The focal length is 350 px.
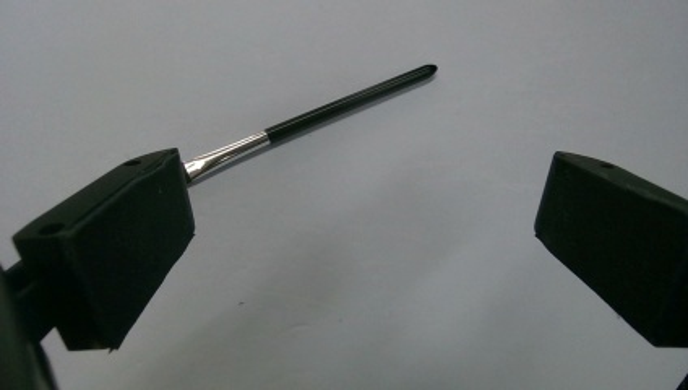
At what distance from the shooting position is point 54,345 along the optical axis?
0.121 meters

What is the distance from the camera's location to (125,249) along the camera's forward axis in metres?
0.066

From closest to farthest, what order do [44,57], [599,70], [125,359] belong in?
[125,359]
[44,57]
[599,70]

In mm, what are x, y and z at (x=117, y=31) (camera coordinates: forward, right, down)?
(194, -126, -91)

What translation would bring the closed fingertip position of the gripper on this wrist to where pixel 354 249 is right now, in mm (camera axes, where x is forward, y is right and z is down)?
(44, 0, 28)

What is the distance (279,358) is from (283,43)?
16.2 centimetres

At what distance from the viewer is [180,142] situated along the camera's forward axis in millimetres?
168

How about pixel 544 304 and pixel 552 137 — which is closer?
pixel 544 304

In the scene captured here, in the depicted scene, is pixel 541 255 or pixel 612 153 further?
pixel 612 153

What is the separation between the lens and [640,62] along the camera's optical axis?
21.3 centimetres

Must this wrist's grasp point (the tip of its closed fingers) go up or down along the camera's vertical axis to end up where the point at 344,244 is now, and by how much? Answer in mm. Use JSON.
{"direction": "down", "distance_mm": 26}

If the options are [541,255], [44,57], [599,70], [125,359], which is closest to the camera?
[125,359]

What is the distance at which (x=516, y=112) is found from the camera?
0.190 m

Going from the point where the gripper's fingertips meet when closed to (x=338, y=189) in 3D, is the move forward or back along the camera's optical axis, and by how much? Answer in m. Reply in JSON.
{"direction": "forward", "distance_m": 0.056}

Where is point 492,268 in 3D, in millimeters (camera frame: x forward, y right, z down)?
(153, 64, 32)

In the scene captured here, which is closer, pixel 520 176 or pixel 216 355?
pixel 216 355

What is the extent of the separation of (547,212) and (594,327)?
0.306 ft

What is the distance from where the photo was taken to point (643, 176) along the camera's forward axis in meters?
0.178

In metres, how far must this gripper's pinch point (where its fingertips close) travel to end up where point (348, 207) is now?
0.053

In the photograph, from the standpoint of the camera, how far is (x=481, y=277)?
15.1 centimetres

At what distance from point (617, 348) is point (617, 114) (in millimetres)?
126

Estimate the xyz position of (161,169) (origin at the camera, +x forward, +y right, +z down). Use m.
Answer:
(0.077, -0.040, -0.006)

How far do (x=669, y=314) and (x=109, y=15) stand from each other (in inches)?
10.42

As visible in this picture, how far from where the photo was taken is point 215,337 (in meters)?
0.133

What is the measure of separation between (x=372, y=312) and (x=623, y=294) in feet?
0.291

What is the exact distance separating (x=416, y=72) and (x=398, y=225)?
0.090 metres

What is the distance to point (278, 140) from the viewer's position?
0.172 m
